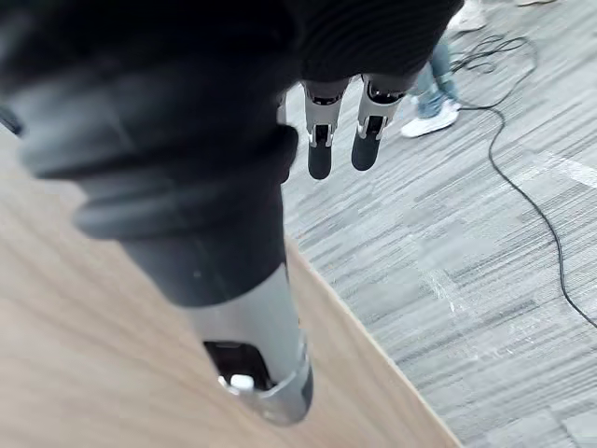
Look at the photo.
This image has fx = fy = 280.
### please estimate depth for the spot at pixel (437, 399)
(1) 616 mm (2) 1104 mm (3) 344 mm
1

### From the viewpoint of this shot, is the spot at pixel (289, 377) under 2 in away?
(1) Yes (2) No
2

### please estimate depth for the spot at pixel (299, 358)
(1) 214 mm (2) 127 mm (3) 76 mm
3

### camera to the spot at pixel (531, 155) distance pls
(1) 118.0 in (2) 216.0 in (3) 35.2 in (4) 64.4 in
3

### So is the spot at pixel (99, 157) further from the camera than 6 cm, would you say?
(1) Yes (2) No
2

